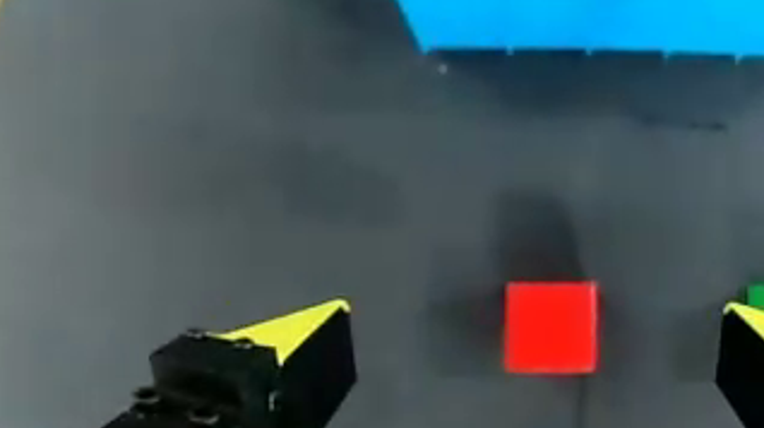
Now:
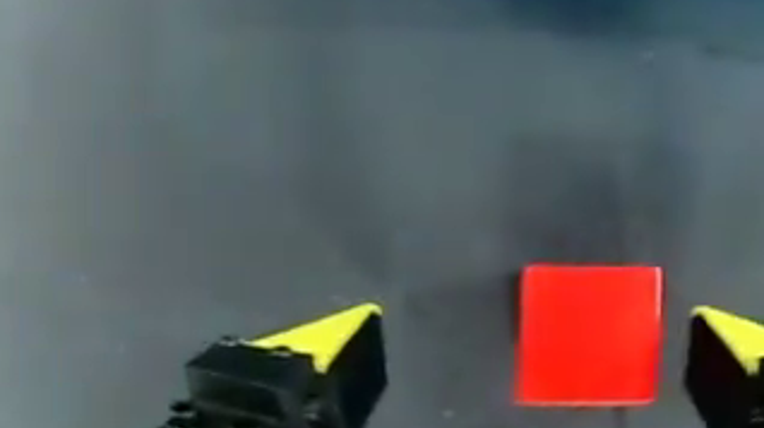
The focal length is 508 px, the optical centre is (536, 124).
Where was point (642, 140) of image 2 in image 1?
[592, 192]
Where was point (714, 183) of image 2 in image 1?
[645, 221]
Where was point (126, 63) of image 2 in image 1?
[195, 137]
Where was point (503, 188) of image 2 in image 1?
[494, 229]
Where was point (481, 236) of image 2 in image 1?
[481, 263]
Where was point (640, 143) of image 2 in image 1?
[590, 194]
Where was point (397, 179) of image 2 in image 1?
[421, 225]
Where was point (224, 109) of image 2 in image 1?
[286, 175]
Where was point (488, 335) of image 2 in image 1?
[488, 330]
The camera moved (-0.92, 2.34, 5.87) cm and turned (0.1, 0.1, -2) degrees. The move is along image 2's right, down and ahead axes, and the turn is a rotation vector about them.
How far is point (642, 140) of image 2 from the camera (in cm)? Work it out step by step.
Match in image 1: (592, 192)
Lens distortion: small
With the camera's turn undone = (592, 192) rotated by (-0.1, -0.1, 2) degrees = (589, 195)
Parallax in y = 195 - 140 = 55 px
Pixels from centre = 195 - 124 = 71 px
Depth = (focal length * move down - pixels from centre * move ahead) / parallax = (508 * 2.34 - 71 * 5.87) / 55 = (1188.72 - 416.77) / 55 = 771.95 / 55 = 14.0 cm
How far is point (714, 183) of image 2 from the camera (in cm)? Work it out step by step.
Match in image 1: (645, 221)
Lens distortion: too large to triangulate
Estimated depth ≈ 13.8 cm
